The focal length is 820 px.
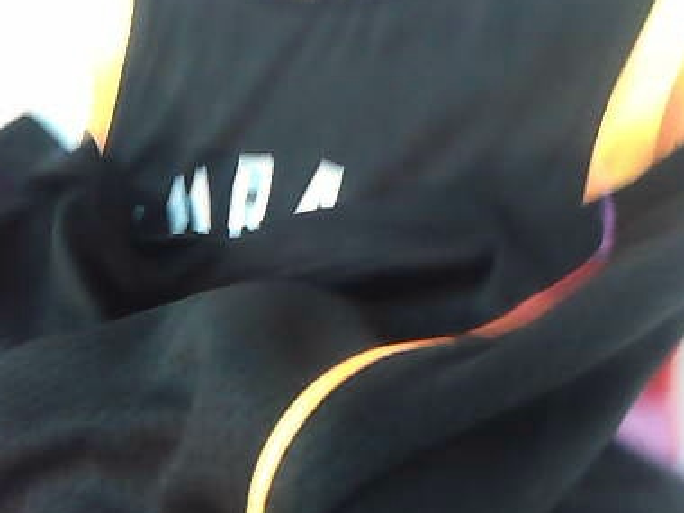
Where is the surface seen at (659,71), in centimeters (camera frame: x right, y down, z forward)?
(10.0, -5.8, 25.5)

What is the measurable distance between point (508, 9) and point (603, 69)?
0.149 ft

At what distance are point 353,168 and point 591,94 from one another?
9.1cm

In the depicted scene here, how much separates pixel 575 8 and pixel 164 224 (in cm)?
19.1

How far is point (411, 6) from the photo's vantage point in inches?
12.56

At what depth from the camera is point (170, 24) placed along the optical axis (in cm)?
40.0

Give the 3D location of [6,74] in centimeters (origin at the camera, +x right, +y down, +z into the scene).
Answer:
(-19.1, -10.3, 49.1)

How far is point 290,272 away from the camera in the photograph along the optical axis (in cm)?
29.5

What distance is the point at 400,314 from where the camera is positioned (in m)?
0.263

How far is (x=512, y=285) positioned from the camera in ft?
0.822

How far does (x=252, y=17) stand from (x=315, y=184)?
9.4 centimetres

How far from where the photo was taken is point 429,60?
0.306 metres

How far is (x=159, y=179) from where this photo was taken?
37.6 centimetres

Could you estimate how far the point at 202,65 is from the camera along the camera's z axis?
0.380m

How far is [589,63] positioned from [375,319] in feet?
0.360

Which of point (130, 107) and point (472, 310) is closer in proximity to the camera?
point (472, 310)

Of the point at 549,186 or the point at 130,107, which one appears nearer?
the point at 549,186

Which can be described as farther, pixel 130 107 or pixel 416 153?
pixel 130 107

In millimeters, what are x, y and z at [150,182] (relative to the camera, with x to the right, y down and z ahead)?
(-86, -33, 379)

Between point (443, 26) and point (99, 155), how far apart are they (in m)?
0.189

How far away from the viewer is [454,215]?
10.87 inches
